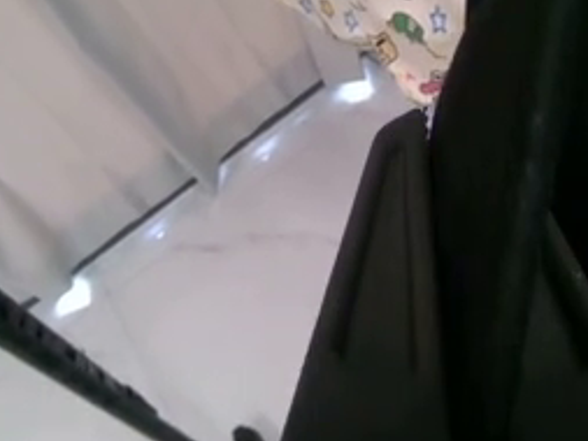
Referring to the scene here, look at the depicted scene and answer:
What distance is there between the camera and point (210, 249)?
1.648 m

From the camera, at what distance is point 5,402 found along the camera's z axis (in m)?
1.627

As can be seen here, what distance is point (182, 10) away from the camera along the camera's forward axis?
1541 mm

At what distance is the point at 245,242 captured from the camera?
161.9 cm

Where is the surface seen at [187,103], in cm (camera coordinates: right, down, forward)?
(-22.8, -25.9, 167.7)

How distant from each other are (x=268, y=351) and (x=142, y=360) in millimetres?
273

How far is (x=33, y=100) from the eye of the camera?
58.99 inches

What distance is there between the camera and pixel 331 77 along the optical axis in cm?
174.2

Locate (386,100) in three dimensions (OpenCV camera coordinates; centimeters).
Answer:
(21.5, -27.0, 167.9)

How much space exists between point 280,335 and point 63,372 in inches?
28.57

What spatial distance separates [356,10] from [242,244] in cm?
91.0

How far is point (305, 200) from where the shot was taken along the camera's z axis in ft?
5.326

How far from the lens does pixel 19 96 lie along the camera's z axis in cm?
147.9

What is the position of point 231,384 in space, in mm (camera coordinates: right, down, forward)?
(-108, 301, 1441)

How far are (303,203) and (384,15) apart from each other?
903 mm

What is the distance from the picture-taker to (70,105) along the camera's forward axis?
1544mm
